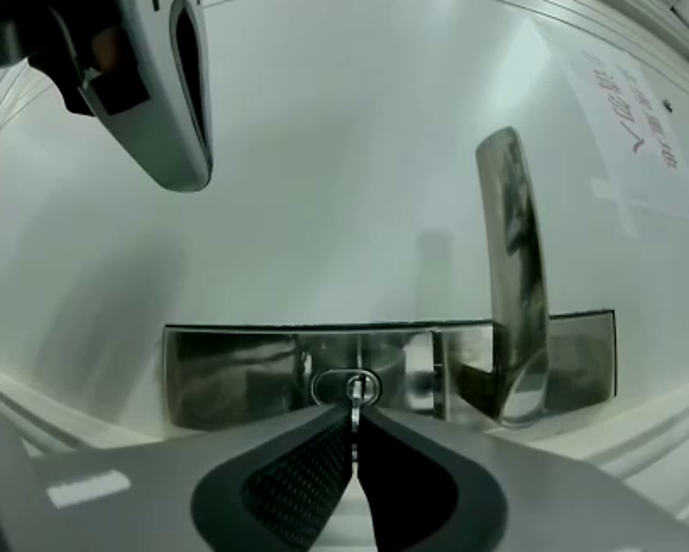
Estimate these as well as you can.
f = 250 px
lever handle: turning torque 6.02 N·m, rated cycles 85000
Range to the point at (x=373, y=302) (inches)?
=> 6.0 inches.
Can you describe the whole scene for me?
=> A wide-angle camera looks at a pale, smooth door with a reflective metal plate, a lock and a lever handle. Two grey gripper fingers with black inner pads reach in from the bottom, meeting at a key in the lock. Another grey and black device pokes in at the upper left, and a paper with red writing is stuck on the door at the right.
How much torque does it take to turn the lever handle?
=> Turning the lever handle takes 6.02 N·m.
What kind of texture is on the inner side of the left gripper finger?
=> It has a dark, textured surface with a fine grid of small dots or bumps.
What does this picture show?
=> A gripper is closing in on a key in the lock of a pale door fitted with a shiny metal plate and lever handle.
